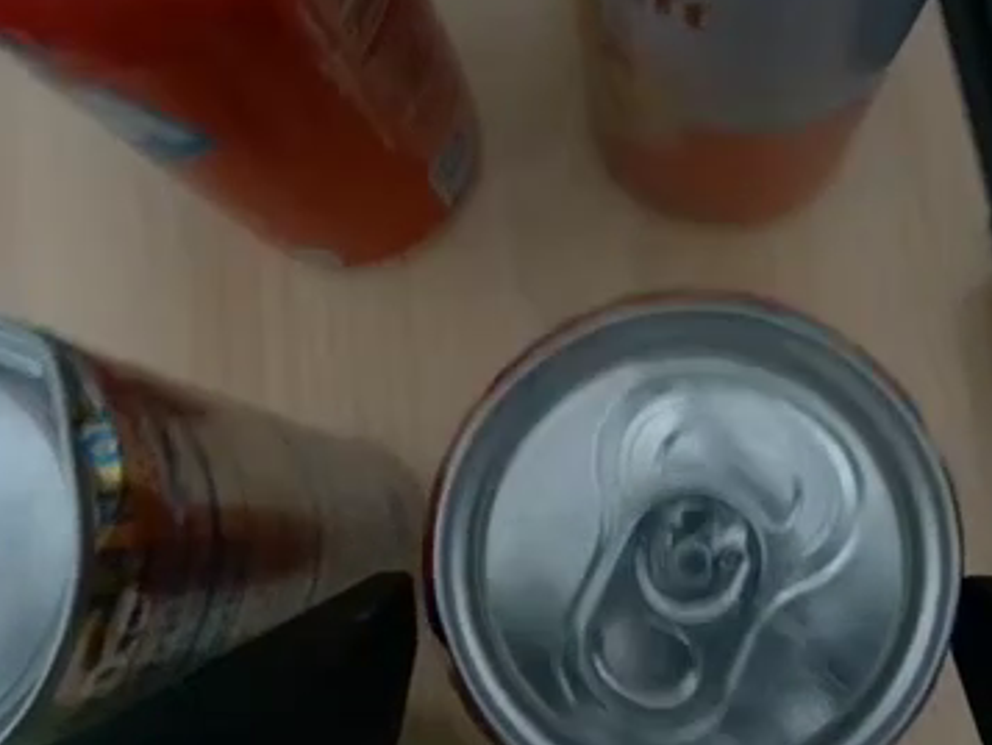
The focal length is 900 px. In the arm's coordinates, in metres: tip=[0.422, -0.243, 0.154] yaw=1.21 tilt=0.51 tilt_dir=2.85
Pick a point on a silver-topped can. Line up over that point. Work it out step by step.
Silver-topped can: at (696, 557)
Going straight down, the gripper lands at: (695, 621)
Error right in the picture ≈ -0.001 m
Error up in the picture ≈ 0.007 m
Picture right, in the arm's axes = (cos(yaw), sin(yaw)) = (cos(1.21), sin(1.21)) = (0.353, 0.936)
Picture up, in the arm's axes = (-sin(yaw), cos(yaw)) = (-0.936, 0.353)
Move = error right × picture right + error up × picture up = -0.001 × (0.353, 0.936) + 0.007 × (-0.936, 0.353) = (-0.007, 0.002) m
Target = tip + move = (0.422, -0.243) + (-0.007, 0.002) = (0.415, -0.241) m
Distance to move = √((-0.007)² + 0.002²) = 0.007 m
Already lined up (within 0.02 m)? 0.007 < 0.02, so yes
